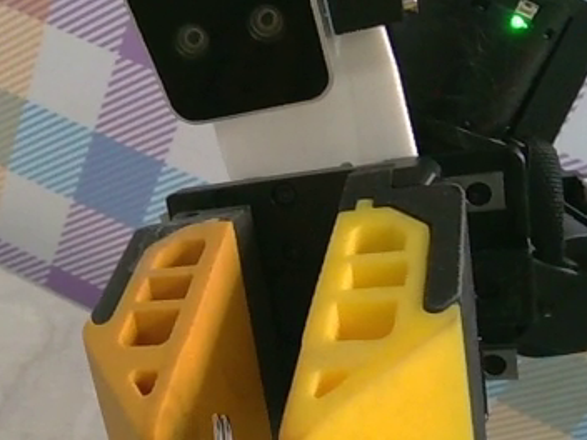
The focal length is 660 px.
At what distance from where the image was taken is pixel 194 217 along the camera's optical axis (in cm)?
16.5

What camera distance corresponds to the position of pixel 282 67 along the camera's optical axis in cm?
16.0

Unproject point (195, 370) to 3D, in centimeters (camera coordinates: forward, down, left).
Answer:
(11.9, 2.8, 1.8)

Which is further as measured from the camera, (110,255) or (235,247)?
(110,255)

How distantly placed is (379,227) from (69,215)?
0.67 metres

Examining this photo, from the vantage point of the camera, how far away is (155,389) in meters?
0.11

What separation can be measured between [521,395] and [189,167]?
43.6 centimetres

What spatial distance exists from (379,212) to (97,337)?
0.06 m

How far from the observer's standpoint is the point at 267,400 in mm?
156

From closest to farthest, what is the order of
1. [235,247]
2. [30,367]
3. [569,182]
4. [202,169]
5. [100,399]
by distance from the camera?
[100,399] < [235,247] < [569,182] < [30,367] < [202,169]

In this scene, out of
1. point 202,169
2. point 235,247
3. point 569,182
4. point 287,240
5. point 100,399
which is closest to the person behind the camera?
point 100,399

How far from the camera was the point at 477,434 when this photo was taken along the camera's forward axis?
0.11 metres

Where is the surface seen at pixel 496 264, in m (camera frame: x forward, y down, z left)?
(0.175, 0.012, -0.052)

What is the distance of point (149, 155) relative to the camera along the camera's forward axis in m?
0.72

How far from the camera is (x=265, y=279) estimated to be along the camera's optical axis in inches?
6.82

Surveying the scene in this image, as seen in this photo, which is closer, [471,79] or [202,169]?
[471,79]

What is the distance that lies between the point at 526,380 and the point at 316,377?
679mm

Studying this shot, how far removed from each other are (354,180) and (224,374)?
55 mm

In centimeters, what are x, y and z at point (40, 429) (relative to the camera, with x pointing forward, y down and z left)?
(50.0, 16.9, 20.4)

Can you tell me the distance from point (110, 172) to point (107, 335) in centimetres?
63.2

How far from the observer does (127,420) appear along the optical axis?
0.11 meters

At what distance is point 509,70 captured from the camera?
221mm

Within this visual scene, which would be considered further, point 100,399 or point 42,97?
point 42,97
